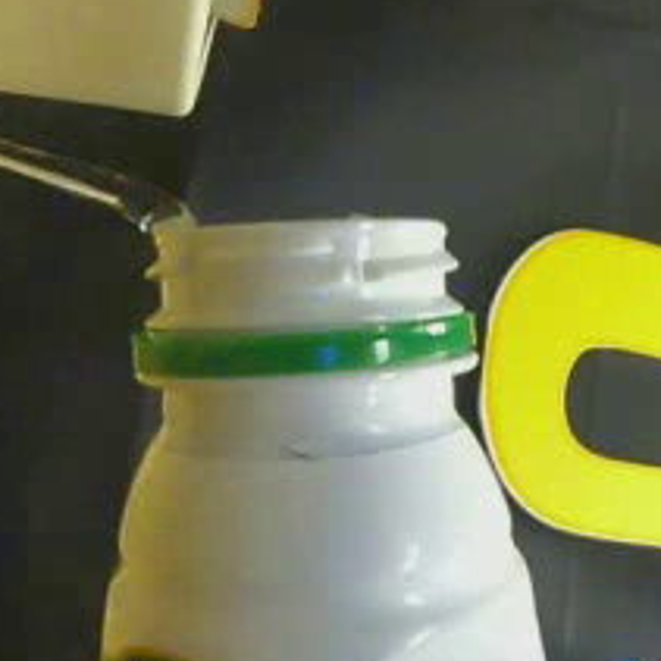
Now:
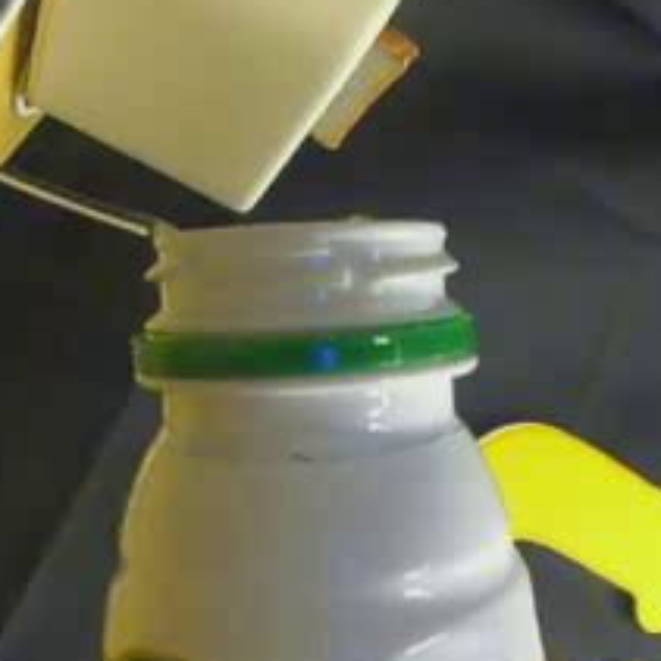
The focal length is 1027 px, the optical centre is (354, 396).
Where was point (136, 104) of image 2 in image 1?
[45, 51]
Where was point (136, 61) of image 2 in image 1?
[26, 11]
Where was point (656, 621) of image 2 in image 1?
out of view
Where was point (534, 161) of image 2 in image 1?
out of view
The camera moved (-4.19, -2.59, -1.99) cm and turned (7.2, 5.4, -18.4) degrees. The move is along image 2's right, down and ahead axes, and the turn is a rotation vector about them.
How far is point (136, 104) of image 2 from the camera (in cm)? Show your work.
Match in image 1: (45, 51)
Lens distortion: too large to triangulate
Depth by eye ~ 70.4 cm
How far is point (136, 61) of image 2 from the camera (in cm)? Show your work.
Match in image 1: (26, 11)
Lens distortion: too large to triangulate
Depth by eye ~ 66.1 cm
